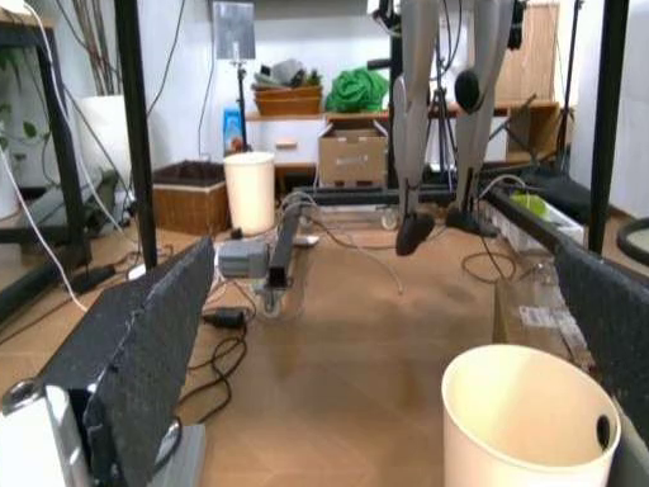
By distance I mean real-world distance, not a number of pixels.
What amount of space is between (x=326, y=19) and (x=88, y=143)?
1.47 m

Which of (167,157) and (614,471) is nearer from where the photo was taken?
(614,471)

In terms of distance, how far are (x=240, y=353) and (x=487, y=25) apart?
99.7 cm

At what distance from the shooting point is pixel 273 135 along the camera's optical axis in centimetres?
239.8

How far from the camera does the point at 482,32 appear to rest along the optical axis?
3.874 ft

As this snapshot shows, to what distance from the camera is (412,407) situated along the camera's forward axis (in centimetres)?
97.0

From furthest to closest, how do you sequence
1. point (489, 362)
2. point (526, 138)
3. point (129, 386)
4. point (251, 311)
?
point (526, 138)
point (251, 311)
point (489, 362)
point (129, 386)

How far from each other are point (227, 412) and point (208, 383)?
0.12 meters

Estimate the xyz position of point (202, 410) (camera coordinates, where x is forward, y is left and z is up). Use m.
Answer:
(1.009, 0.294, -0.303)

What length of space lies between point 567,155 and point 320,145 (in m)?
1.47

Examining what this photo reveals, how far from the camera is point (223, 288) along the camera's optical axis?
154.7 cm

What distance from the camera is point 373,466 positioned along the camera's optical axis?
835mm

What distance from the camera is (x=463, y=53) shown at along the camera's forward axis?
259.0 cm

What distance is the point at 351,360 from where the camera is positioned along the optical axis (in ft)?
3.74

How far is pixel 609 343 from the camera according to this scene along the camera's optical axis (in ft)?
0.34

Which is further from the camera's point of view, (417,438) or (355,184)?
(355,184)

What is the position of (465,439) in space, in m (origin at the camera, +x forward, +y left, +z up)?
(0.514, -0.182, -0.188)
